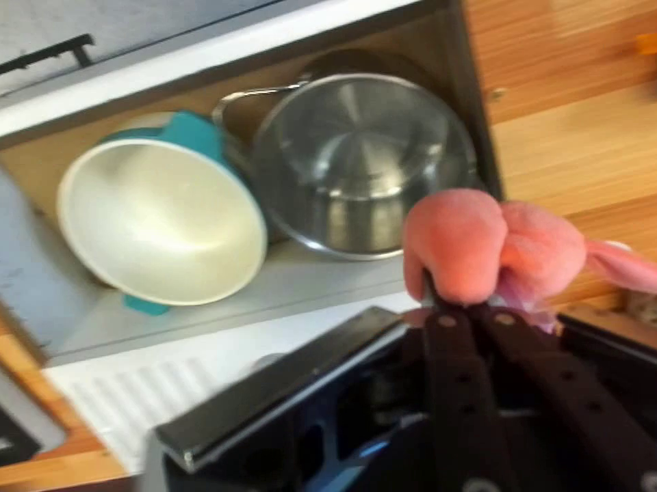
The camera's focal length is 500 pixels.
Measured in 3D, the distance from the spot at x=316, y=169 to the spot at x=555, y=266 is 201 millimetres.
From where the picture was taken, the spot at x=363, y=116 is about 294 millimetres away.
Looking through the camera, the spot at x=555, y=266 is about 145 millimetres away.
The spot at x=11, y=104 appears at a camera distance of 289 millimetres.
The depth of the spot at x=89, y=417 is 385 millimetres.
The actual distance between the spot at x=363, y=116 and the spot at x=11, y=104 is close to 193 millimetres.
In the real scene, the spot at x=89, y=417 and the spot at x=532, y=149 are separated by 357 millimetres, point to point.
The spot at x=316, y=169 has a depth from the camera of 323 millimetres.
